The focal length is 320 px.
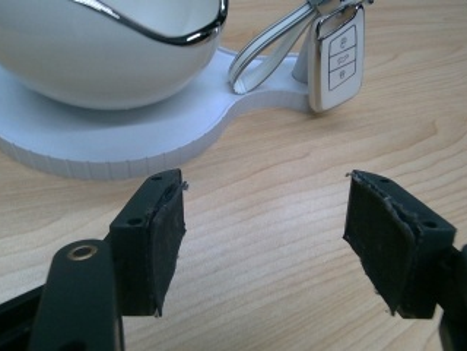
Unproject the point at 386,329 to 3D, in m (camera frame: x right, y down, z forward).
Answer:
(0.074, 0.075, 0.152)

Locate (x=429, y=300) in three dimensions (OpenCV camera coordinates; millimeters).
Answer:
(44, 28, 71)

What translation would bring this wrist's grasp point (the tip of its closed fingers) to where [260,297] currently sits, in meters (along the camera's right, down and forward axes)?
(0.002, 0.052, 0.039)

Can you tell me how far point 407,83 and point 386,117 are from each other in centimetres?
7.0

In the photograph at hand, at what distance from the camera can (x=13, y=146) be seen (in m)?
0.167

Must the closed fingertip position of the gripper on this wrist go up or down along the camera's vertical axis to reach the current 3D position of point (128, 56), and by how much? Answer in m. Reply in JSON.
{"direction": "up", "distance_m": 0.060}

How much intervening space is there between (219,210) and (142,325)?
0.227 ft

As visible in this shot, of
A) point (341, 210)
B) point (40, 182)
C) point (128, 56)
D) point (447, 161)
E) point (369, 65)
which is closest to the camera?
point (128, 56)

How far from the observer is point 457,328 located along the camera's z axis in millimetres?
63

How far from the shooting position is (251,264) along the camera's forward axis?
16.2 cm

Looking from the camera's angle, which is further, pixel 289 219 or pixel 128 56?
pixel 289 219

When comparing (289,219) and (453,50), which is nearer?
(289,219)

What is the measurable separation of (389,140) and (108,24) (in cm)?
21.0

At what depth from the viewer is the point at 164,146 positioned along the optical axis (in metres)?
0.183

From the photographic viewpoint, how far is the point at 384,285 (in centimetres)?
7.8

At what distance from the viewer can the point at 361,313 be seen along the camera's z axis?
155 millimetres

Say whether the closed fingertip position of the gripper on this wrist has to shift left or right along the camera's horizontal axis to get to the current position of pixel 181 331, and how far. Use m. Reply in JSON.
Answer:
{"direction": "left", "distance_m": 0.033}

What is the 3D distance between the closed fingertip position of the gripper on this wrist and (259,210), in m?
0.072

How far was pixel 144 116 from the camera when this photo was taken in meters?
0.196

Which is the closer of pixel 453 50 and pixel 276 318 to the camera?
pixel 276 318

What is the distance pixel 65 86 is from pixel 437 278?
0.535 ft

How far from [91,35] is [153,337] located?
0.129m

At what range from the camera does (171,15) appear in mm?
221

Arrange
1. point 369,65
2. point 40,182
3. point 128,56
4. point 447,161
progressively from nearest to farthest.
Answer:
point 128,56 → point 40,182 → point 447,161 → point 369,65

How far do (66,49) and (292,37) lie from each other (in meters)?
0.134

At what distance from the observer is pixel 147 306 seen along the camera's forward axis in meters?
0.072

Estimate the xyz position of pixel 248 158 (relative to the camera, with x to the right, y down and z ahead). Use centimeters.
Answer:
(1.0, -1.1, 20.7)
